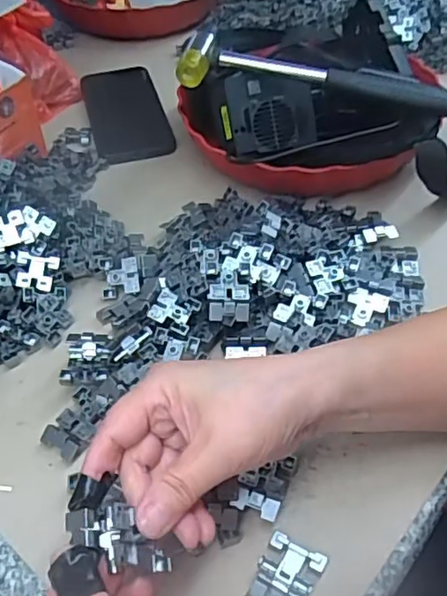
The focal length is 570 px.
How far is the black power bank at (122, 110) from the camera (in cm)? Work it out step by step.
Opposite edges: (116, 69), (139, 161)
True size ≈ 10.2 cm
Size in pixels = sqrt((139 - 116)^2 + (161 - 69)^2) = 95 px
Depth = focal length * true size / size in pixels = 570 * 10.2 / 95 = 61.2 cm
